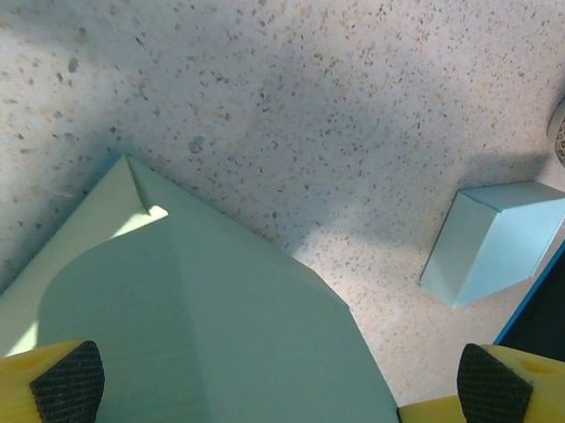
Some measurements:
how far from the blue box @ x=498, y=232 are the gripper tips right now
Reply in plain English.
The separation between the fingertips and the blue box @ x=498, y=232 measures 323 mm.
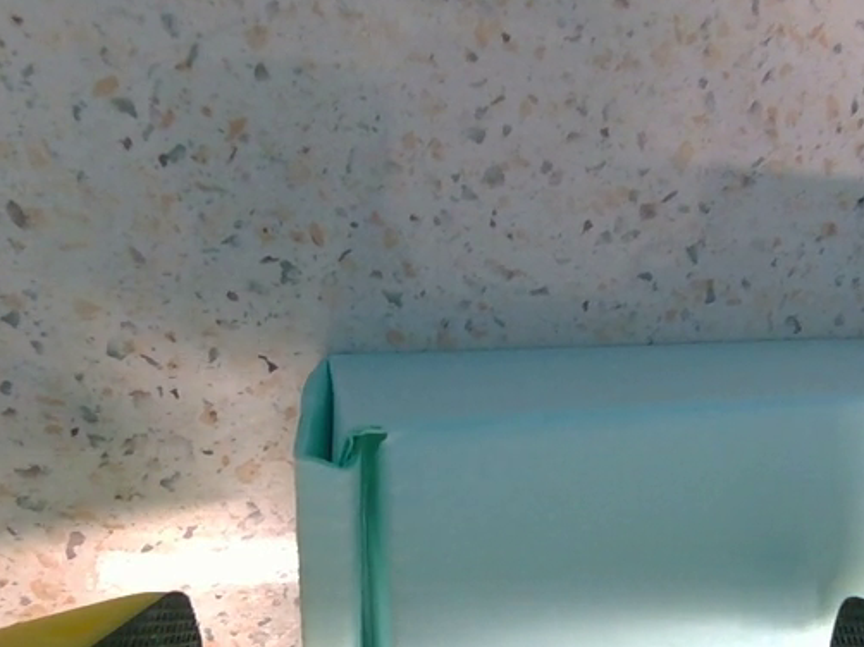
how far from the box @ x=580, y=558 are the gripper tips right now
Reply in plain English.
The separation between the fingertips and the box @ x=580, y=558 measures 17 mm.
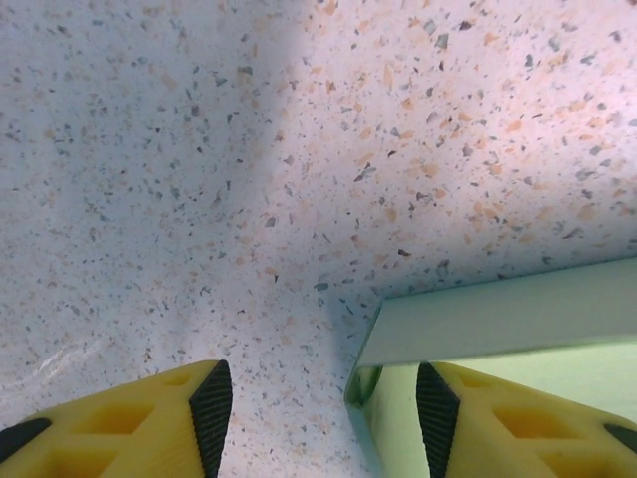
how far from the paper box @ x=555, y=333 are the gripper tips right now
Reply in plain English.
The separation between the fingertips and the paper box @ x=555, y=333 measures 51 mm.
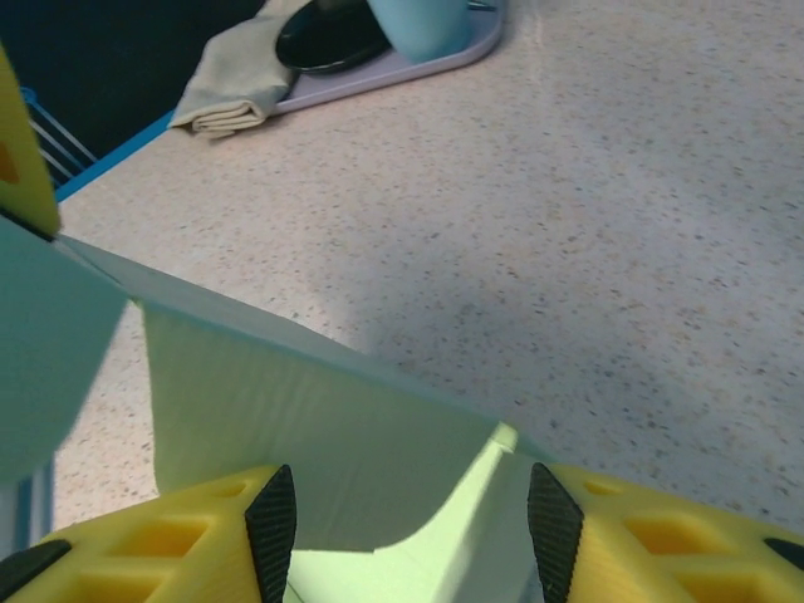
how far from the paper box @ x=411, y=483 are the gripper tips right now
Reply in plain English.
The separation between the fingertips and the paper box @ x=411, y=483 measures 29 mm.
